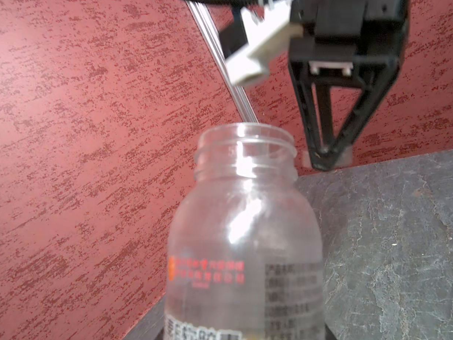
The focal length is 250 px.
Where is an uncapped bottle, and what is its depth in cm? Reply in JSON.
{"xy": [244, 261], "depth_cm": 6.2}
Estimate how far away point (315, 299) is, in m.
0.069
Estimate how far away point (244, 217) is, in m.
0.066
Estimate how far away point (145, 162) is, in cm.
59.7
